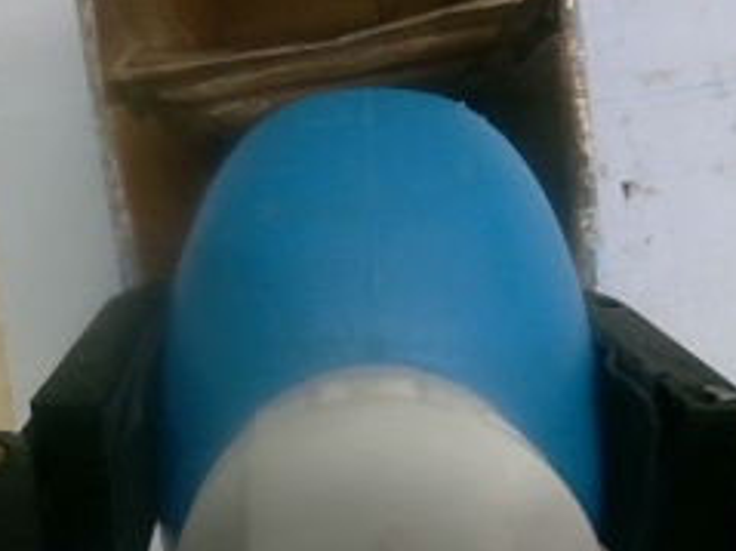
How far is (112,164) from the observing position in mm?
147

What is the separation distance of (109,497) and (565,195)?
0.115 m

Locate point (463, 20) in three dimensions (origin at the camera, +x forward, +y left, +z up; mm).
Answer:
(156, -21, 58)

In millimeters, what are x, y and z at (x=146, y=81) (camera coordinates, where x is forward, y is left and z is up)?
(158, 54, 47)

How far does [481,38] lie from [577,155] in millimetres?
48

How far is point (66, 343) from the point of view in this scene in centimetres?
31.8

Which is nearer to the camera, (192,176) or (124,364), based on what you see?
(124,364)

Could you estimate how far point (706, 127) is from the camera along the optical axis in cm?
31.4

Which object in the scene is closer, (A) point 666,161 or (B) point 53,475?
(B) point 53,475

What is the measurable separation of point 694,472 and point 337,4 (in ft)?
0.890

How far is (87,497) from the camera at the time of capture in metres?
0.071

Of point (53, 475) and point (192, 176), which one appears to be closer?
point (53, 475)

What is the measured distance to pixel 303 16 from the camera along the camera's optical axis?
30.3 centimetres

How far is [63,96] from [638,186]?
0.274 metres

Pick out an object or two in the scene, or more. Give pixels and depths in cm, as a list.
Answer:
- box (318,7): 30.3 cm

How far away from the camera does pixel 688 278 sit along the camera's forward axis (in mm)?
317

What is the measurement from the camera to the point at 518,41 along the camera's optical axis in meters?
0.166

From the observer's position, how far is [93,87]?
14.7cm
